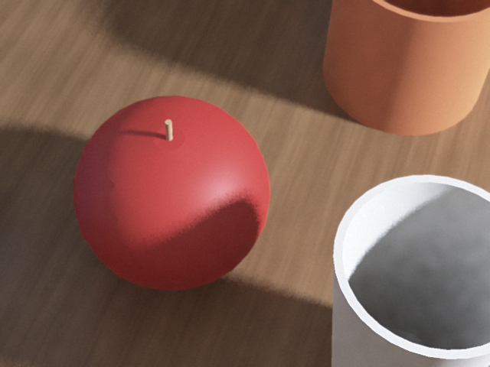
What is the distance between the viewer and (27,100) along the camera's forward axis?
46.3cm

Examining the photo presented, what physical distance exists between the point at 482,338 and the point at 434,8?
8.34 inches

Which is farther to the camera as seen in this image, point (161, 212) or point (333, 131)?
point (333, 131)

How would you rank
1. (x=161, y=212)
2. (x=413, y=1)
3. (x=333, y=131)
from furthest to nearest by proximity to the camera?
(x=413, y=1)
(x=333, y=131)
(x=161, y=212)

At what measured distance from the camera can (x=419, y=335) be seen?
39.0 cm

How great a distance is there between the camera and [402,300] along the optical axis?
378 millimetres

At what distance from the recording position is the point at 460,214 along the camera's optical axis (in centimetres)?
33.0

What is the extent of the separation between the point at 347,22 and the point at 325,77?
0.174 feet

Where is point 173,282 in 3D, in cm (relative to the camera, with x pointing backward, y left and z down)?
(-36.9, 2.9, 4.0)

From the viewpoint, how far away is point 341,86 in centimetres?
45.6

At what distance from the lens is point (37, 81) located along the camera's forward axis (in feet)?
1.544

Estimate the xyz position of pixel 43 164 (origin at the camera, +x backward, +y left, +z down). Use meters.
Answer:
(-0.441, 0.097, -0.009)

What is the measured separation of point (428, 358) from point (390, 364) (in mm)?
19

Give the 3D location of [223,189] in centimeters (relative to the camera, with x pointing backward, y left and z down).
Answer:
(-35.5, 0.8, 0.2)

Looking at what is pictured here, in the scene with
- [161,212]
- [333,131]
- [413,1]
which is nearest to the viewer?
[161,212]

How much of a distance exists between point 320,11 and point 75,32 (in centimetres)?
13.3

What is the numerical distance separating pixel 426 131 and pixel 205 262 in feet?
0.504

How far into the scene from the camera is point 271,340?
1.291 feet

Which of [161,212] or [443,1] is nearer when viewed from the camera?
[161,212]

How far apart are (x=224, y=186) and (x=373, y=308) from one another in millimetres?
83

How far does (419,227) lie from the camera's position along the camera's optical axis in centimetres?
34.1

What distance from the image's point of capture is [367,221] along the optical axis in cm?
32.6

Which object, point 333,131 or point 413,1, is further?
point 413,1
